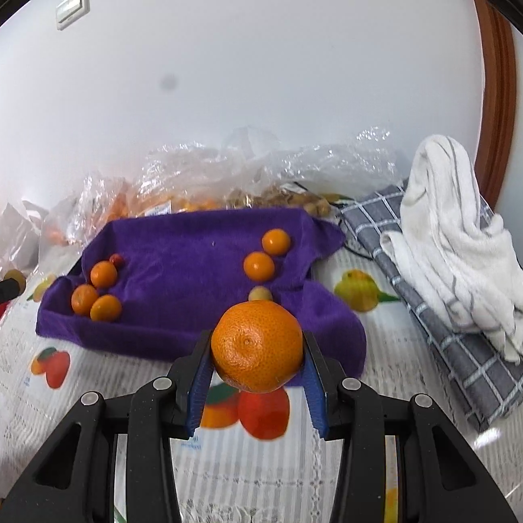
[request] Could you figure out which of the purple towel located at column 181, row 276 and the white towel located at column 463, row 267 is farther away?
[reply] the purple towel
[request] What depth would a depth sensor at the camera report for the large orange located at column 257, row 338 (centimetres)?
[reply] The camera is 9.6 centimeters from the large orange located at column 257, row 338.
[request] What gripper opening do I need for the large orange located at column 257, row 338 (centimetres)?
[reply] The large orange located at column 257, row 338: about 3.9 centimeters.
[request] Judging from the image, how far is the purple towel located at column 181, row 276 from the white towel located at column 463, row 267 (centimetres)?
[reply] Best guess: 31.1 centimeters.
